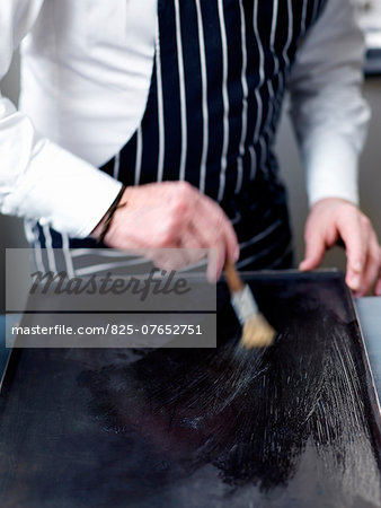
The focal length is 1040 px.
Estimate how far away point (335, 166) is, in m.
1.27
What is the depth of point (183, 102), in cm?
111.4
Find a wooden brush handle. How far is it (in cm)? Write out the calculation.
Position in the image: (232, 277)
Endpoints: (227, 261), (238, 290)
Apparent span = sqrt((238 - 227)^2 + (290 - 261)^2) = 31 px
Actual span ≈ 3.2 cm
Depth = focal length * actual span / apparent span = 1040 * 3.2 / 31 = 107.4 cm
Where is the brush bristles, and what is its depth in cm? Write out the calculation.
Position in the image: (257, 332)
Endpoints: (246, 348), (266, 321)
Apparent span = sqrt((266 - 246)^2 + (348 - 321)^2) = 34 px
Actual span ≈ 3.4 cm
Depth = focal length * actual span / apparent span = 1040 * 3.4 / 34 = 104.0 cm
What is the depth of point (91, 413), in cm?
93.8
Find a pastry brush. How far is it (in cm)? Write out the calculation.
Position in the image: (247, 312)
Endpoints: (227, 261), (263, 347)
Apparent span = sqrt((263 - 227)^2 + (347 - 261)^2) = 93 px
Actual span ≈ 9.5 cm
Depth = focal length * actual span / apparent span = 1040 * 9.5 / 93 = 106.2 cm
